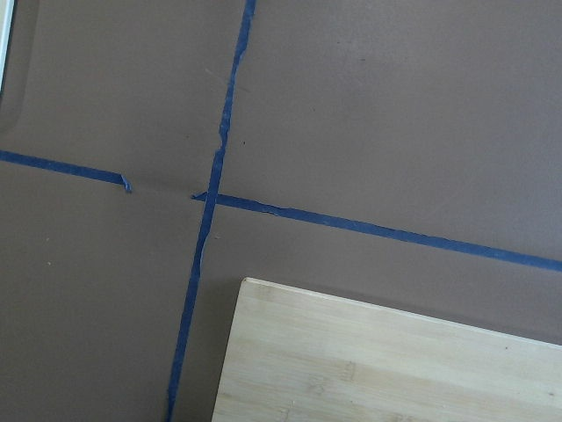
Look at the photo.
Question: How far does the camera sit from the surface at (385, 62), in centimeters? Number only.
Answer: 39.0

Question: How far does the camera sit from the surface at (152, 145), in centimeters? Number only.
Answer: 39.4

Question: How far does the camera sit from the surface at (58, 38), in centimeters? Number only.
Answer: 39.5

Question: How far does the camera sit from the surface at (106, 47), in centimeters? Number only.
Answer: 39.4

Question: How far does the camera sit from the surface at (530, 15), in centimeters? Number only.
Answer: 38.7

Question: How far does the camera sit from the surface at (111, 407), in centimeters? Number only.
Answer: 39.7

